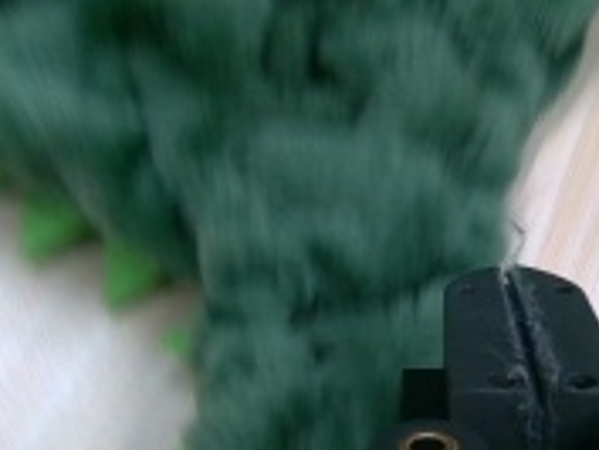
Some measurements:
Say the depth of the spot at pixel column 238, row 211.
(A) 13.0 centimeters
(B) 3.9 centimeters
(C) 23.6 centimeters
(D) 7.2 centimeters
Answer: A
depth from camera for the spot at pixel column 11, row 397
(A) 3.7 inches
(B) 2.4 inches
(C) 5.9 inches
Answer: C
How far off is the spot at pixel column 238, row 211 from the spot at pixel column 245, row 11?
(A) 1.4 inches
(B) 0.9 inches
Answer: A
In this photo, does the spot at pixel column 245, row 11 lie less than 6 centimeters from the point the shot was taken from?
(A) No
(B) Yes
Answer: A
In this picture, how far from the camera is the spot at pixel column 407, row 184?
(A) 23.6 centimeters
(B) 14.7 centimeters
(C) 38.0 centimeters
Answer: B
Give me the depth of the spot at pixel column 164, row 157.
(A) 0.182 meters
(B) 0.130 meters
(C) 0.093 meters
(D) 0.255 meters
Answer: B
